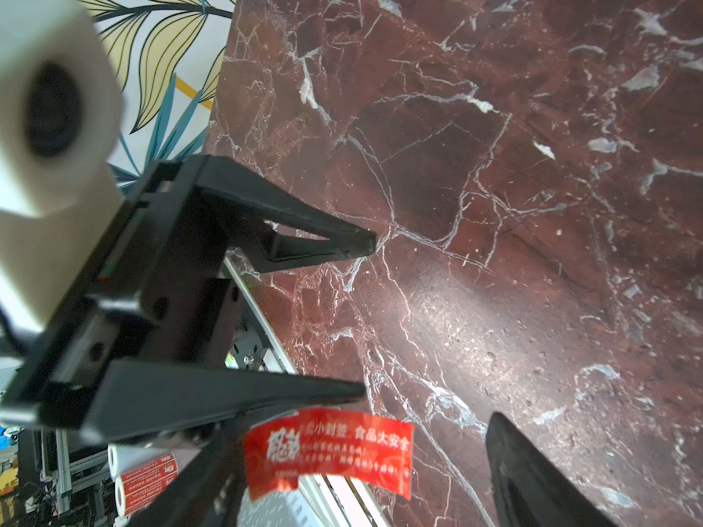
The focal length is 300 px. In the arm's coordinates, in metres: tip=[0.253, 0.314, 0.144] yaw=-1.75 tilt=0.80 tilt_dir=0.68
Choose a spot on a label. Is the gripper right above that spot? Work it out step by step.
Label: pixel (328, 451)
Going straight down, the gripper lands at: (392, 412)
Gap right in the image ≈ -0.013 m
Gap up in the image ≈ -0.009 m
Image right, in the arm's axes = (cos(yaw), sin(yaw)) = (cos(-1.75), sin(-1.75)) = (-0.178, -0.984)
Image up, in the arm's axes = (-sin(yaw), cos(yaw)) = (0.984, -0.178)
Move = gap right × image right + gap up × image up = -0.013 × (-0.178, -0.984) + (-0.009) × (0.984, -0.178) = (-0.007, 0.014) m
Target = tip + move = (0.253, 0.314) + (-0.007, 0.014) = (0.246, 0.328) m
Length of the move = √((-0.007)² + 0.014²) = 0.016 m
Lined up (within 0.02 m)? 0.016 < 0.02, so yes
